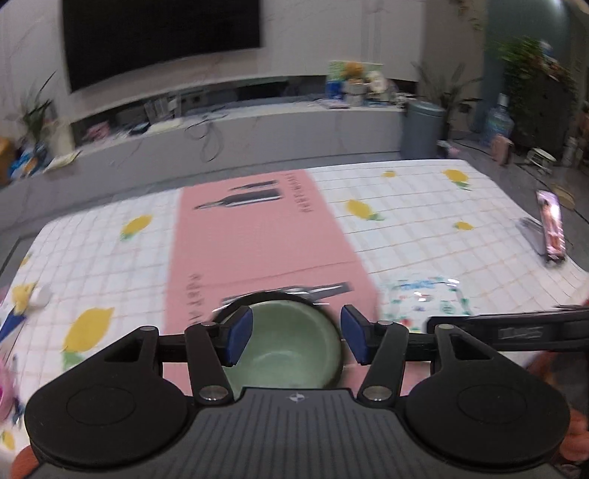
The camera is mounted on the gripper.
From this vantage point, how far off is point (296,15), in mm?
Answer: around 1290mm
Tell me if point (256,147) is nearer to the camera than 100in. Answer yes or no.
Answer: yes
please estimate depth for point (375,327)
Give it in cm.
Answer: around 10.4cm
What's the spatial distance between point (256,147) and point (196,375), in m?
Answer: around 1.584m
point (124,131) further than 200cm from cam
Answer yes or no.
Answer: no
